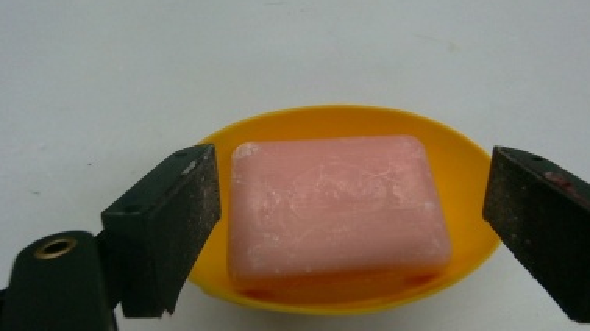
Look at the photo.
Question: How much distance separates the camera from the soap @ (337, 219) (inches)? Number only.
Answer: 4.5

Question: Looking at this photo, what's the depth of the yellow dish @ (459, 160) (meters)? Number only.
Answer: 0.137

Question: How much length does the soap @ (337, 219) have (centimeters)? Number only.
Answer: 7.3

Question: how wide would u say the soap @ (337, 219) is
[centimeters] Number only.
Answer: 5.2

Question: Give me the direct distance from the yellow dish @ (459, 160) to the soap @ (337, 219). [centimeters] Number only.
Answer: 5.8

